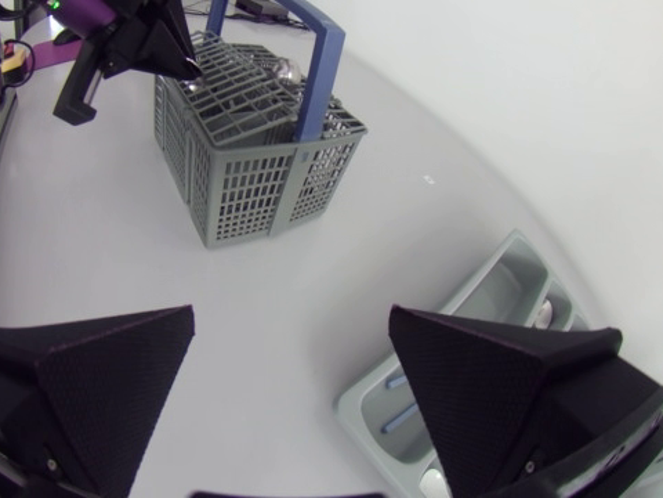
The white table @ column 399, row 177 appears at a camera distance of 468mm.
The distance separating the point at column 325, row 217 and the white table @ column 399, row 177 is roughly 174mm.
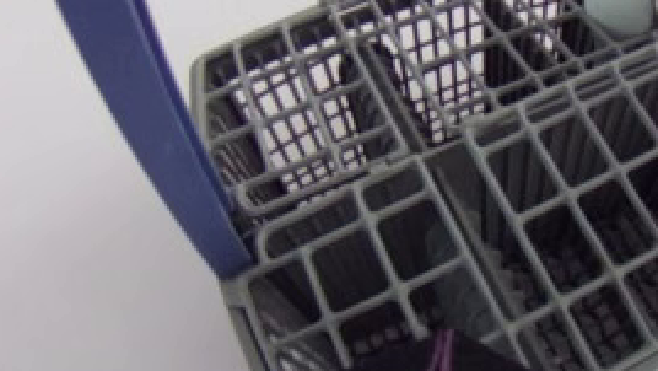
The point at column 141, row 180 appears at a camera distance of 325mm.
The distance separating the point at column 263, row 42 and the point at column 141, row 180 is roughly 177mm.
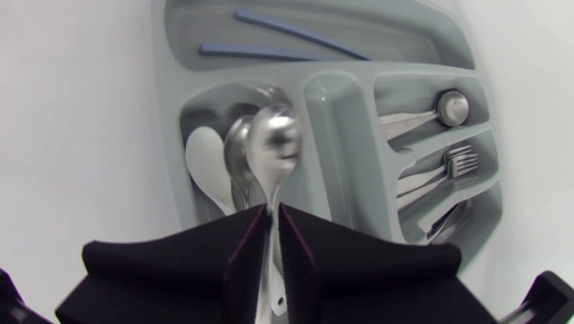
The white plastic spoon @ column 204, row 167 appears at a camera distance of 130mm.
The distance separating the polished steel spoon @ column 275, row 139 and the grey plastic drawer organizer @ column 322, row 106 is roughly 76mm.
